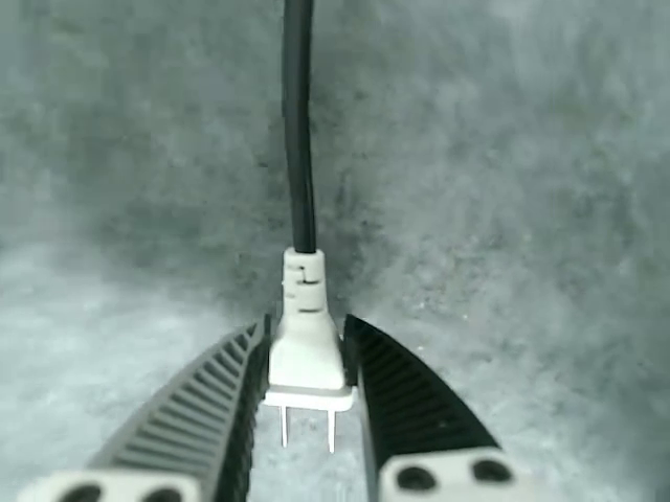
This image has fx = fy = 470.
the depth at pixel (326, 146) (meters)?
about 0.114 meters
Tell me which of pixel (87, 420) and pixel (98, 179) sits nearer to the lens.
pixel (98, 179)
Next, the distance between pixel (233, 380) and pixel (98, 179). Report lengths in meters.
about 0.060 meters
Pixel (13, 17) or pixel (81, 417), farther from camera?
pixel (81, 417)
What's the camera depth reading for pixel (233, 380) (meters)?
about 0.100 meters
